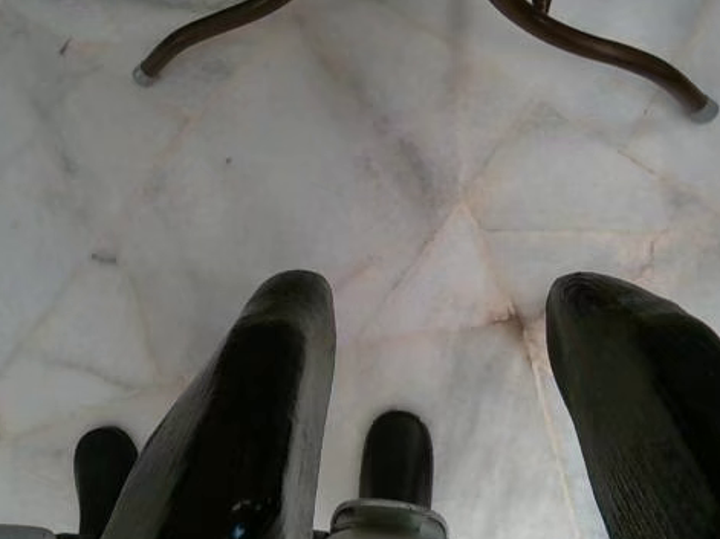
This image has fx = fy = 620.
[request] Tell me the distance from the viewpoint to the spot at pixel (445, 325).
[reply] Around 664 millimetres.
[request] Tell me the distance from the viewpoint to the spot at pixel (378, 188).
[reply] Around 699 millimetres.
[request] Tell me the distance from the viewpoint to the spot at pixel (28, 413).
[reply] Around 692 millimetres.
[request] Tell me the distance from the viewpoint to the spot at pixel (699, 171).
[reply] Around 671 millimetres.
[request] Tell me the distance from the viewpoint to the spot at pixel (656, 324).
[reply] Around 74 millimetres.
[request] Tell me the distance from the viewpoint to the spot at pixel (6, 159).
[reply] Around 754 millimetres.
